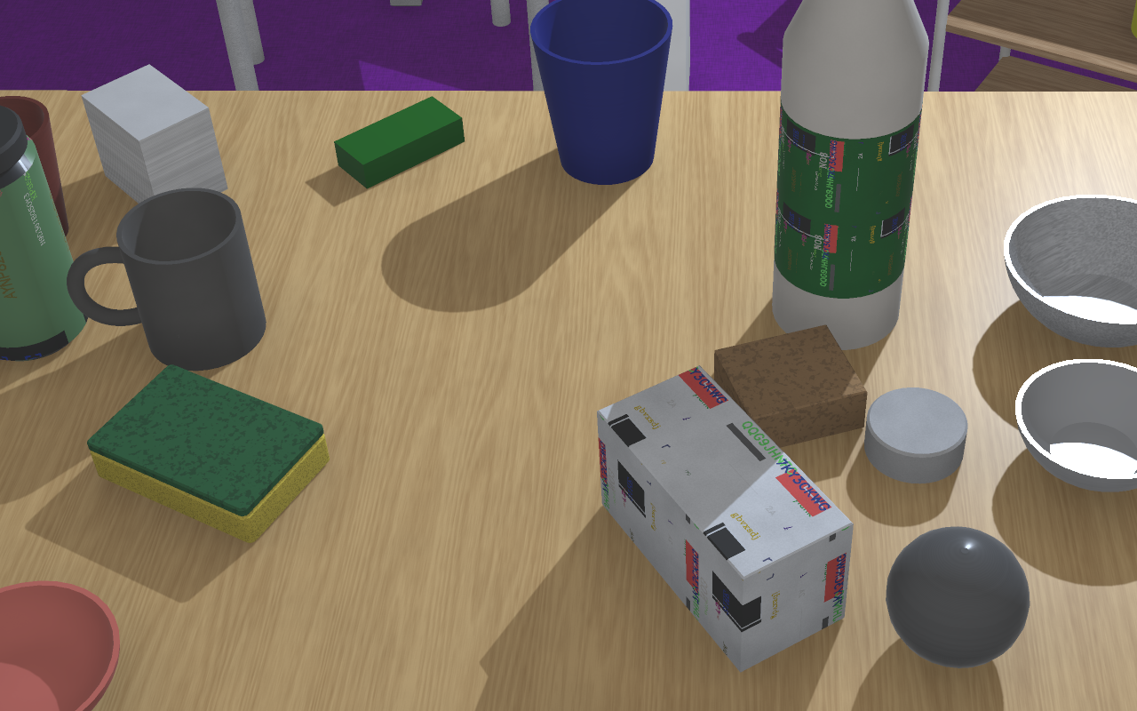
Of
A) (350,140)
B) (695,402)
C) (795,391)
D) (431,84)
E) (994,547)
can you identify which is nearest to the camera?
(994,547)

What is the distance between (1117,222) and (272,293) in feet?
1.71

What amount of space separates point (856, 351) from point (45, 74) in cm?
184.9

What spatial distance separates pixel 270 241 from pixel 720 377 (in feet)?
1.07

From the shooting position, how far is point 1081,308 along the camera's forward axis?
969mm

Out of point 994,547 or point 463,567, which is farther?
point 463,567

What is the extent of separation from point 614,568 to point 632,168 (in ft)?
1.10

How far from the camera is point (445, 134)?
1121 mm

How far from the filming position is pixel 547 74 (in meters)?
1.04

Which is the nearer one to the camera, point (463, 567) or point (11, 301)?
point (463, 567)

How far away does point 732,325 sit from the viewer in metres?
0.98

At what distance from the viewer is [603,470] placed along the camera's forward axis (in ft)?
2.81

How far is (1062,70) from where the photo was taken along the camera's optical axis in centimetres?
232.5

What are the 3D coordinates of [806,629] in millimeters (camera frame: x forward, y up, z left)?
(802, -134, -116)

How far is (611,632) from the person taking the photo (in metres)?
0.82

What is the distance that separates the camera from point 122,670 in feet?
2.67

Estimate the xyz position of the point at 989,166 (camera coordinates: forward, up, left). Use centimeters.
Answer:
(108.4, 12.5, -27.9)
